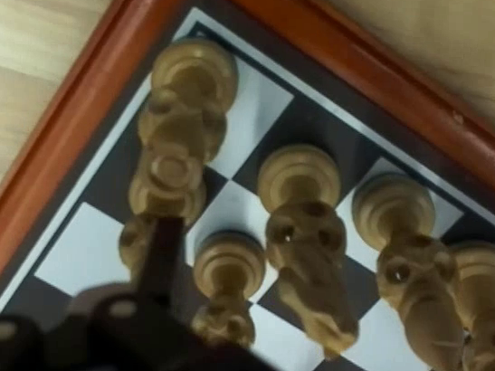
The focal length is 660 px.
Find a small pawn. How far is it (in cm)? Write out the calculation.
Pixel: (232, 259)
Edge pixels: (195, 283), (255, 293)
Size in pixels = √((255 - 195)² + (293 - 283)²) = 61 px
True size ≈ 2.3 cm
Distance from the camera = focal length · true size / size in pixels = 660 · 2.3 / 61 = 24.9 cm
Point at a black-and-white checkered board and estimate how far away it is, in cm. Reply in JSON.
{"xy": [284, 114], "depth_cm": 23.5}
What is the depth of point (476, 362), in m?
0.207
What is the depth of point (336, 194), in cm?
23.6
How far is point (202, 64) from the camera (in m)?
0.214
